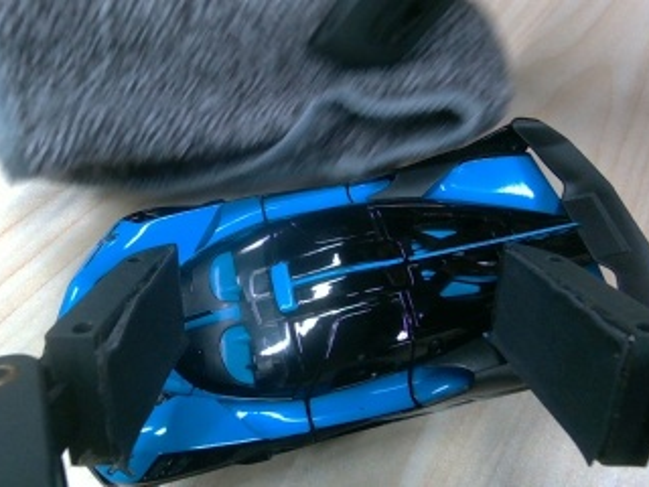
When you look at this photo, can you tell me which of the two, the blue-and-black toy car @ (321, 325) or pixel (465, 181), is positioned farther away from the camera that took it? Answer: Pixel (465, 181) sits farther back.
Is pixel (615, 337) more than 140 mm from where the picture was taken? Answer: no
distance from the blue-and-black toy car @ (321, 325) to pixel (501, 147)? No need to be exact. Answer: That's roughly 73 mm.
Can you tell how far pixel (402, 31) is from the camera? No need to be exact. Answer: Close to 114 mm.
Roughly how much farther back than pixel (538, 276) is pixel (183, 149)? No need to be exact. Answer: Around 31 mm, I think.
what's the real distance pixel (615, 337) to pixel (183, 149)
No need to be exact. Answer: 97 mm or so.
